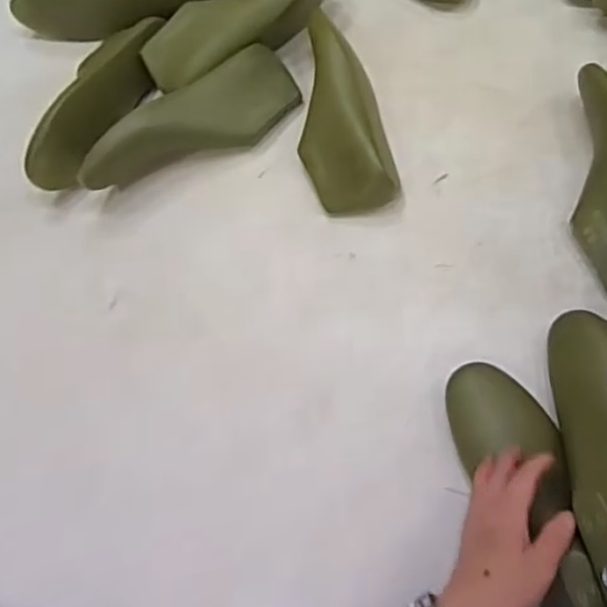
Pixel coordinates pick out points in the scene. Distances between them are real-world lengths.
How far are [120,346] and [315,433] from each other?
0.223 m

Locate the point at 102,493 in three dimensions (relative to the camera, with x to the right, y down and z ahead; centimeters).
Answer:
(-17.5, 16.6, 67.5)

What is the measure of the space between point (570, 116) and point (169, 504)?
57.7 centimetres

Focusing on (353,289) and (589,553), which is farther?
(353,289)

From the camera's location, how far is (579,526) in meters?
0.473

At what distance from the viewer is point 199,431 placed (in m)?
0.672

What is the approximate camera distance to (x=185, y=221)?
78.0cm

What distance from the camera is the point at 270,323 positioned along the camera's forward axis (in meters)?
0.706

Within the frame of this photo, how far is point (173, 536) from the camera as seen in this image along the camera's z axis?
0.643 metres

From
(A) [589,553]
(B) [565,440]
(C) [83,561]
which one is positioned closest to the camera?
(A) [589,553]

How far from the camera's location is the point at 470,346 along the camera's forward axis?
25.66 inches

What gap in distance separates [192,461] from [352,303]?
0.686 ft

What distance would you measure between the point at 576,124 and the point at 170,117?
17.94 inches

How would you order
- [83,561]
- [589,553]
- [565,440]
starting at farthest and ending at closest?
1. [83,561]
2. [565,440]
3. [589,553]

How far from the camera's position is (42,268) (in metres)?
0.793

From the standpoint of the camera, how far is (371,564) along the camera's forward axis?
0.599 m

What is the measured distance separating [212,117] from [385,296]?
0.276 m

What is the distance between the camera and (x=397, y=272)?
699 millimetres

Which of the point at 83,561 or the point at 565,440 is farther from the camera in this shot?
the point at 83,561

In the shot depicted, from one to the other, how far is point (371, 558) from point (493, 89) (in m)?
0.526

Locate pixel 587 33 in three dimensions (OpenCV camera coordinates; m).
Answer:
(0.358, -0.341, 0.758)

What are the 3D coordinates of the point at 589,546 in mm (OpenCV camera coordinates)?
(202, 169, 466)
